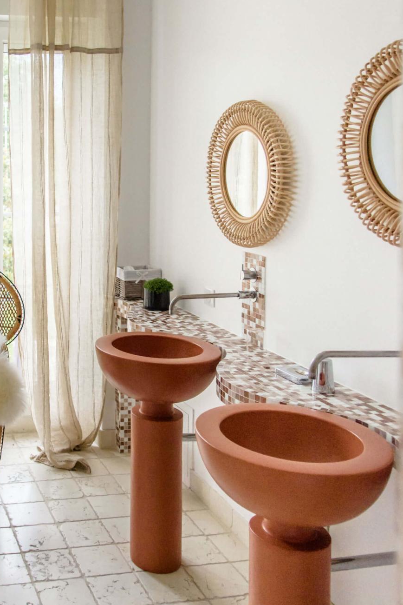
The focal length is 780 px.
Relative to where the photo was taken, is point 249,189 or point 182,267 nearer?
point 249,189

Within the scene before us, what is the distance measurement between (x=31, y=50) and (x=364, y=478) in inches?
118

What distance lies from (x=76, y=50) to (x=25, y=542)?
2.34 m

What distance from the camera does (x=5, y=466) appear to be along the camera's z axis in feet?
12.5

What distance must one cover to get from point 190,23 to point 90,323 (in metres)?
1.52

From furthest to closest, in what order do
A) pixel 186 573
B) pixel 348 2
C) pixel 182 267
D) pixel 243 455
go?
pixel 182 267
pixel 186 573
pixel 348 2
pixel 243 455

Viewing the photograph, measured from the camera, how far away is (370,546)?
2.20 meters

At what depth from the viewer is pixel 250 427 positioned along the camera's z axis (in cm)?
198

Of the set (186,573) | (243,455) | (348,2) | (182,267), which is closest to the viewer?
(243,455)

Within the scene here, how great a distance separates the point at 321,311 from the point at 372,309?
0.29 metres

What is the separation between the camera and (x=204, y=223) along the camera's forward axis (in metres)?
3.48

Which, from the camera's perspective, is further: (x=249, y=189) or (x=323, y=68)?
(x=249, y=189)

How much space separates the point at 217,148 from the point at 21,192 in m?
1.20

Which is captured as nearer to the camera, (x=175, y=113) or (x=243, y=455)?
(x=243, y=455)

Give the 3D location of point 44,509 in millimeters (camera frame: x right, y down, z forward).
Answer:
(-667, 881, 3294)

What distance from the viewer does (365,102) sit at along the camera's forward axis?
2184 mm

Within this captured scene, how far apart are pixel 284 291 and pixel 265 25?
968 millimetres

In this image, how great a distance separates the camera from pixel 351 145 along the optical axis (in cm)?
226

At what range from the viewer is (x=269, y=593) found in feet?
5.70

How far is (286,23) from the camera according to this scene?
269cm

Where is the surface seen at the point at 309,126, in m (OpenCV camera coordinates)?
(0.35, -0.57, 2.55)

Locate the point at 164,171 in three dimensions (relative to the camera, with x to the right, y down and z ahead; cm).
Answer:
(-19, -66, 399)

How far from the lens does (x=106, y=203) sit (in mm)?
3986
